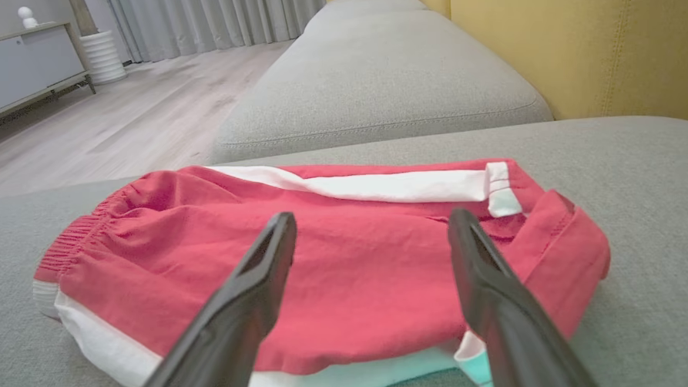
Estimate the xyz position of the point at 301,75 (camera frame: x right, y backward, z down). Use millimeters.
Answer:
(-82, -744, -228)

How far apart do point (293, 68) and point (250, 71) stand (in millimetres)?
1916

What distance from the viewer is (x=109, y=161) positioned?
154.9 cm

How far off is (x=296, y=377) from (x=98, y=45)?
3468mm

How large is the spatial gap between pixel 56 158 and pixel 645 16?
80.71 inches

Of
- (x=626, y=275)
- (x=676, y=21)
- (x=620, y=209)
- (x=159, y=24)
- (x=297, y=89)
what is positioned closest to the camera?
(x=626, y=275)

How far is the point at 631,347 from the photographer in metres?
0.175

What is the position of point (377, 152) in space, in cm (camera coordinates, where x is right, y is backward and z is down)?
(3.6, -40.0, -4.3)

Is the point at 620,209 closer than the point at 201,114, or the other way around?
the point at 620,209

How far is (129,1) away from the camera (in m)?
3.411

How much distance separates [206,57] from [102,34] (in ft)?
2.520

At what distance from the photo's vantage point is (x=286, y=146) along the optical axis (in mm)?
581

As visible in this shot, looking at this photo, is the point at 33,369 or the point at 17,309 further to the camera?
the point at 17,309

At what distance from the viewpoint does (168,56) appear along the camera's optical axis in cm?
363.7

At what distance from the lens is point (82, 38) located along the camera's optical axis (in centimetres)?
279.4

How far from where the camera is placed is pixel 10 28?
2483 mm

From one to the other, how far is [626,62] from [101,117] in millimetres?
2442

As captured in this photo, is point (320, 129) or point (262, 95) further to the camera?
point (262, 95)

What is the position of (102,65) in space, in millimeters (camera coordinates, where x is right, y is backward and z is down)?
(-1823, -2947, -972)

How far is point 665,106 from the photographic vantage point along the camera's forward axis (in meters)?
0.471

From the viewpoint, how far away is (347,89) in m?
0.636

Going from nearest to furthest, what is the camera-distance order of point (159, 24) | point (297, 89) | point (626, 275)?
point (626, 275) < point (297, 89) < point (159, 24)

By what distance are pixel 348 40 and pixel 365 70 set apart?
0.306 meters
